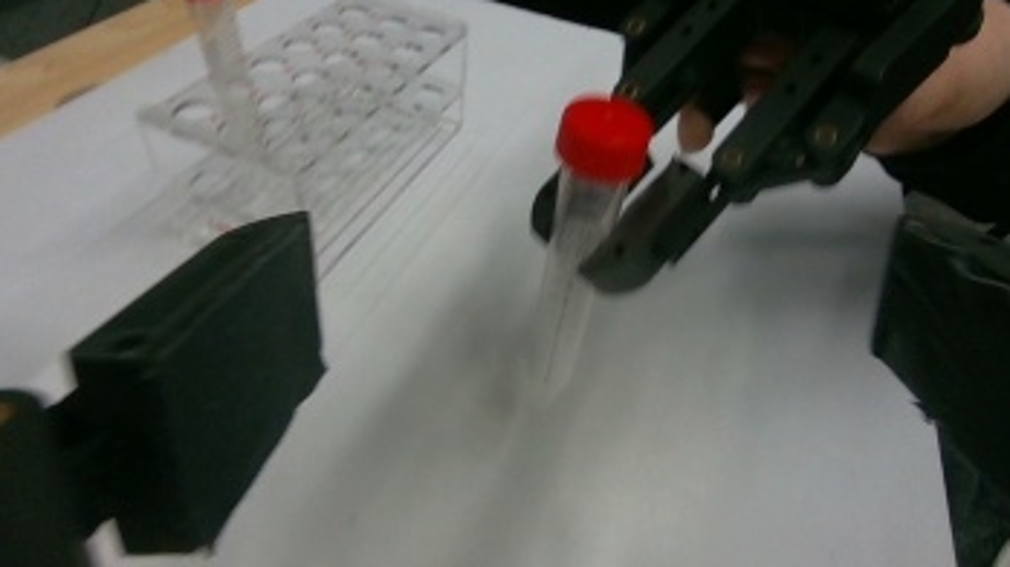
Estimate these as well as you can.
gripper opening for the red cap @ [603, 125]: 20 millimetres
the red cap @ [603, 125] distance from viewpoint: 141 millimetres
